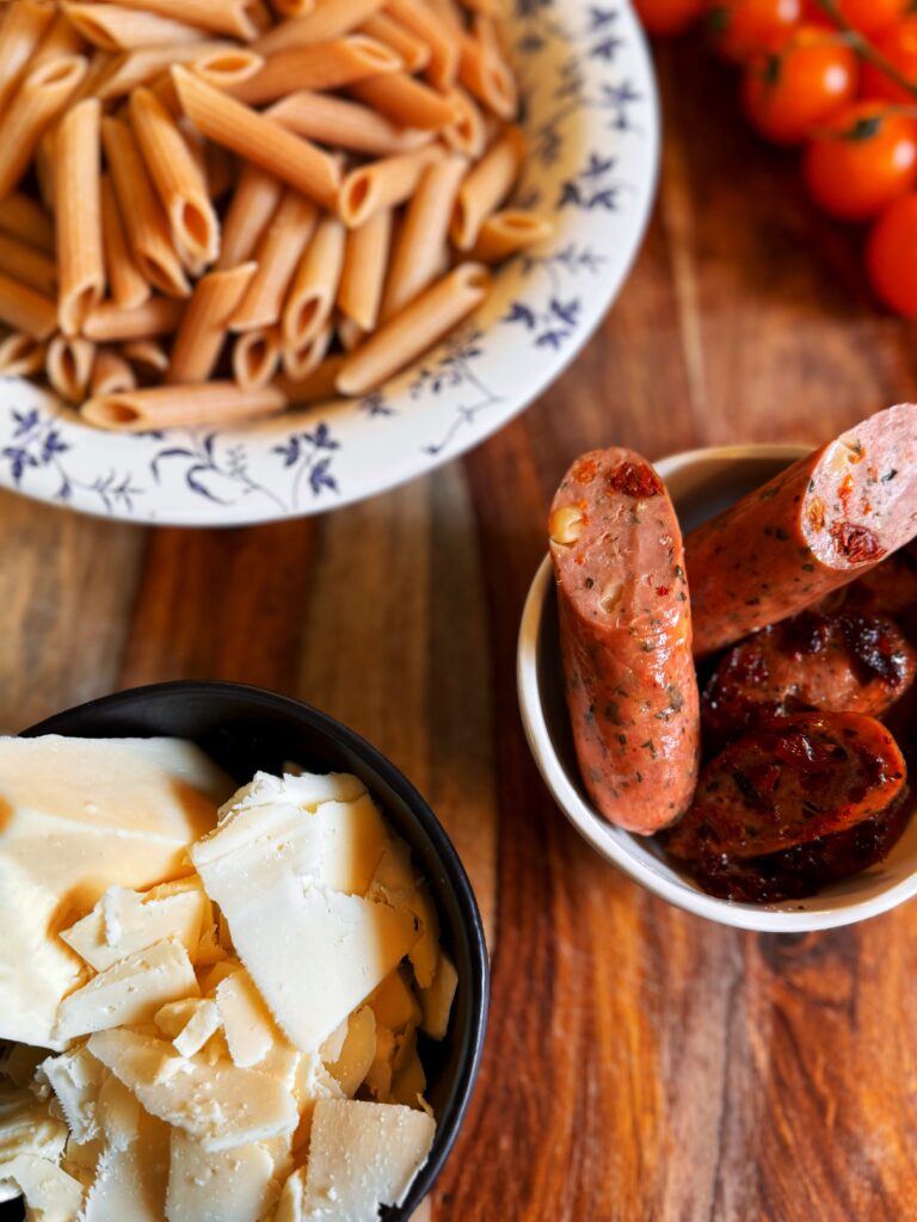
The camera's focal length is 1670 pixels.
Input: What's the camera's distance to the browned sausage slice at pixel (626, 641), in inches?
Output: approx. 11.1 inches
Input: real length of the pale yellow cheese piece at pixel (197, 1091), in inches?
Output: approx. 1.5 inches
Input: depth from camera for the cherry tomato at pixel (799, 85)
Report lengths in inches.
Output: approx. 15.6 inches
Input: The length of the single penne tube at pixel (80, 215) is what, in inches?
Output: approx. 1.8 inches
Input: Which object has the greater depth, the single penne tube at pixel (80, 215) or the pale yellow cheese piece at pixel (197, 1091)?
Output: the single penne tube
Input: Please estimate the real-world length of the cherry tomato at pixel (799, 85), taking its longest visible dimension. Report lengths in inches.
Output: approx. 1.2 inches
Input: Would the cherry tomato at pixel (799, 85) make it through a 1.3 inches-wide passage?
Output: yes
